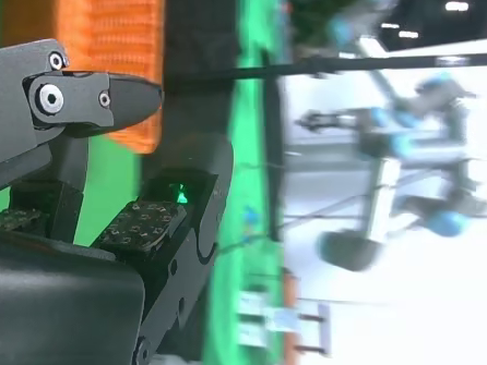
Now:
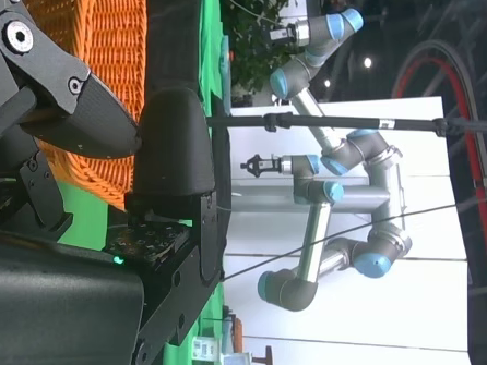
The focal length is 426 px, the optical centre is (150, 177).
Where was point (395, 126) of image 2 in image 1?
[463, 63]
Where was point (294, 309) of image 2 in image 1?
[355, 270]
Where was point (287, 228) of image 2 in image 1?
[351, 187]
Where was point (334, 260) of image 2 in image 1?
[403, 219]
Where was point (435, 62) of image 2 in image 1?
out of view
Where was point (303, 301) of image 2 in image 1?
[365, 260]
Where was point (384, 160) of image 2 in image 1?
[457, 108]
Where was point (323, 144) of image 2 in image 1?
[389, 95]
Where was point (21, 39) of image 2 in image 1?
moved
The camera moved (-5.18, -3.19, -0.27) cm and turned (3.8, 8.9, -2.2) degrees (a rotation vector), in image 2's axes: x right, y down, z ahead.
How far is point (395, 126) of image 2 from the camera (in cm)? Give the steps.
In image 1: (463, 63)
Lens distortion: too large to triangulate
Estimated depth ≈ 88.4 cm
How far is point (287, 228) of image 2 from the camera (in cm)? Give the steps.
In image 1: (351, 187)
Lens distortion: small
With the camera's turn undone = (351, 187) rotated by (-3.8, -8.9, 2.2) degrees = (275, 220)
Disparity in x = 275 - 287 = -12 px
Pixels from centre = 275 - 150 = 125 px
Depth = (focal length · move right - pixels from centre · move ahead) / disparity = (426 · (-5.18) - 125 · (-0.27)) / (-12) = (-2206.68 - (-33.75)) / (-12) = -2172.93 / (-12) = 181.1 cm
